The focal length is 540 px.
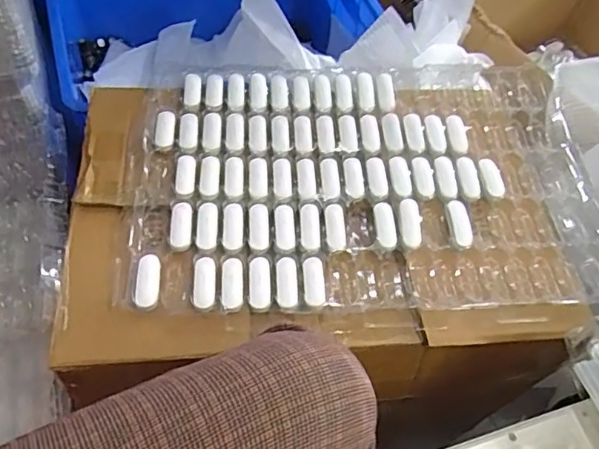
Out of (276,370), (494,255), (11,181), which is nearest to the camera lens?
(276,370)

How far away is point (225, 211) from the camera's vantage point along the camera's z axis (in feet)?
2.17

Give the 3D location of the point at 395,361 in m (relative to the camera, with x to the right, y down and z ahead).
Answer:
(0.109, 0.156, 0.616)

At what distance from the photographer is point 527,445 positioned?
1.512 ft

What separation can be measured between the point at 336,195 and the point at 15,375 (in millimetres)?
514

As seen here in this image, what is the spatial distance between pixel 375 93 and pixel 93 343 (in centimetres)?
50.0

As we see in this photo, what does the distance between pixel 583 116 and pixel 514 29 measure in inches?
19.54

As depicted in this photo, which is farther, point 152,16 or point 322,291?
point 152,16

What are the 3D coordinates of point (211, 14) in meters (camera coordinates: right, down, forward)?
(-0.205, -0.491, 1.262)

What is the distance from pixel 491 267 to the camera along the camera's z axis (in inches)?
25.52

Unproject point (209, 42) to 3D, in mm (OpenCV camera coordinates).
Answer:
(-213, -431, 1280)

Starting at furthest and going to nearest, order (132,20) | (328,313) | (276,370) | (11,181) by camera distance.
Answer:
(132,20) > (11,181) > (328,313) > (276,370)

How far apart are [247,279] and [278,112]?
265 mm

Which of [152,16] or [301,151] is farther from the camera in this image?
[152,16]

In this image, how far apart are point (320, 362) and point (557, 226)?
462mm

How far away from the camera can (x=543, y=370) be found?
2.291 feet

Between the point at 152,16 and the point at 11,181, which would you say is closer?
the point at 11,181

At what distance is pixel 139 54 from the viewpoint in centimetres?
119.7

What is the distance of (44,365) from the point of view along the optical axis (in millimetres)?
795

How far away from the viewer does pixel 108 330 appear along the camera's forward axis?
1.885ft

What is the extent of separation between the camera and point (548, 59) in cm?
81.6

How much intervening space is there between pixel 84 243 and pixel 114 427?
0.34 meters

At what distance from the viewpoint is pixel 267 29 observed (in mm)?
853
